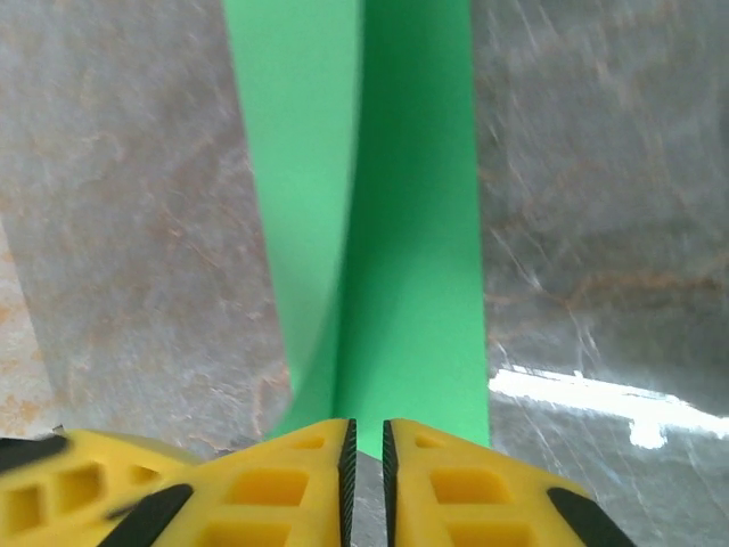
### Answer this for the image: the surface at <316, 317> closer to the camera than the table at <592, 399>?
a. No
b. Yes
a. No

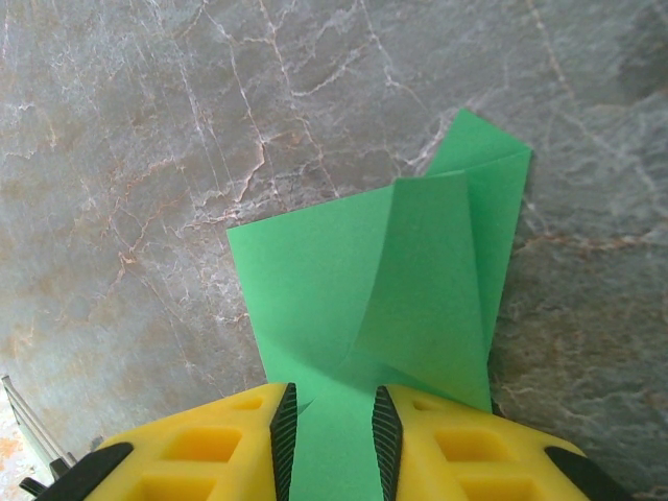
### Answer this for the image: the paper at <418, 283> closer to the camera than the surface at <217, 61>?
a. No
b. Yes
b. Yes

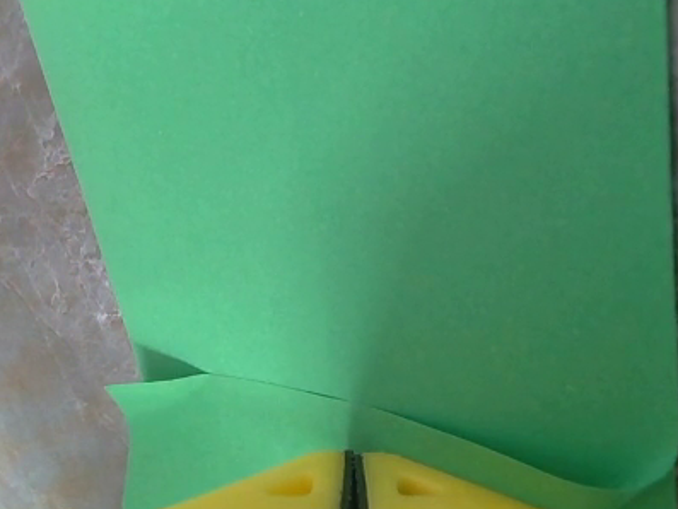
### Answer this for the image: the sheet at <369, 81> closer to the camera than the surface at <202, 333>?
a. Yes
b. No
a. Yes

